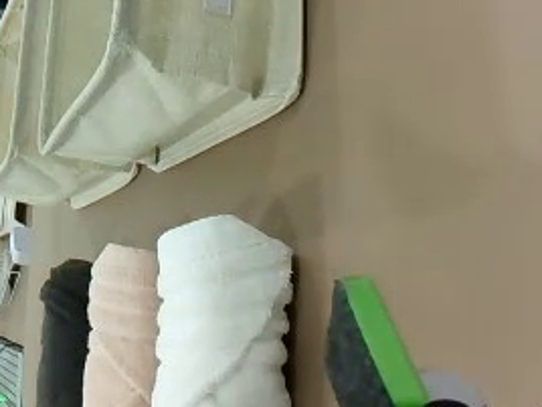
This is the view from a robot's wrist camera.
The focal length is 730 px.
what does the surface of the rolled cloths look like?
bumpy, with soft ridges
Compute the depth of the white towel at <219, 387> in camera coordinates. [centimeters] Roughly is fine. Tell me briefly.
Roughly 41 centimeters from the viewpoint.
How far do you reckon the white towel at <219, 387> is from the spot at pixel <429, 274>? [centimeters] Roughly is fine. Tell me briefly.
It's about 14 centimeters.
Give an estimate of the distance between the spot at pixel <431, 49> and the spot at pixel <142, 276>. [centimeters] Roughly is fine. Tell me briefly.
That's roughly 32 centimeters.
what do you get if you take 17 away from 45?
28
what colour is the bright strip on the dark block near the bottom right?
bright green
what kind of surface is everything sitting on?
it's all on a plain, smooth brownish surface.
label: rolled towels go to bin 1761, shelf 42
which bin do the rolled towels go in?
the rolled towels go in bin 1761.
